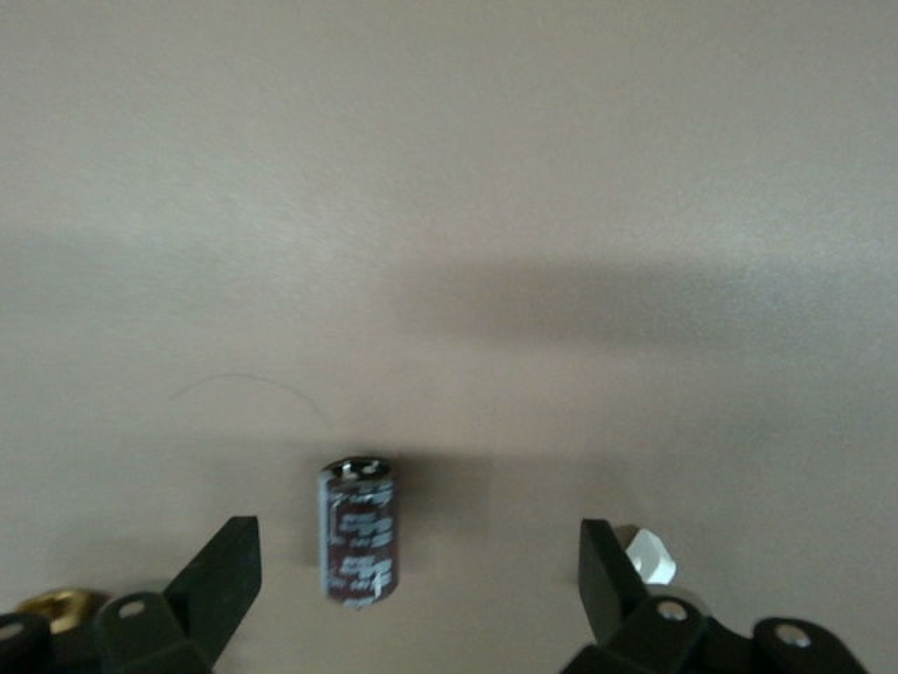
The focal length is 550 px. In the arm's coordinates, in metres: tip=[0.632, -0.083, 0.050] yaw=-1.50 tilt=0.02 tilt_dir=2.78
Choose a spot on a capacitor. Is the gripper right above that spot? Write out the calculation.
Capacitor: pixel (357, 485)
Where the gripper would land: (429, 483)
Error right in the picture ≈ -0.023 m
Error up in the picture ≈ 0.009 m
Picture right, in the arm's axes = (cos(yaw), sin(yaw)) = (cos(-1.50), sin(-1.50)) = (0.071, -0.997)
Picture up, in the arm's axes = (-sin(yaw), cos(yaw)) = (0.997, 0.071)
Move = error right * picture right + error up * picture up = -0.023 * (0.071, -0.997) + 0.009 * (0.997, 0.071) = (0.007, 0.024) m
Target = tip + move = (0.632, -0.083) + (0.007, 0.024) = (0.639, -0.059) m
Length of the move = sqrt(0.007^2 + 0.024^2) = 0.025 m
Lined up (within 0.02 m)? 0.025 >= 0.02, so no
